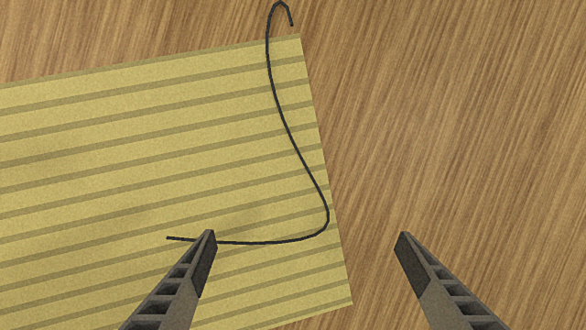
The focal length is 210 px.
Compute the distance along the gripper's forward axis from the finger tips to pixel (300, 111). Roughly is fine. Roughly 0.13 metres ahead of the tips.
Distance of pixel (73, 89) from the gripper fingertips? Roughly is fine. I estimate 0.24 metres.
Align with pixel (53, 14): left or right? left
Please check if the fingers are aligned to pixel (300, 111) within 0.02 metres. No.
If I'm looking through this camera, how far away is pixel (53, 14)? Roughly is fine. Close to 0.18 metres.
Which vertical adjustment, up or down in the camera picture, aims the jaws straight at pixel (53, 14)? The answer is up.
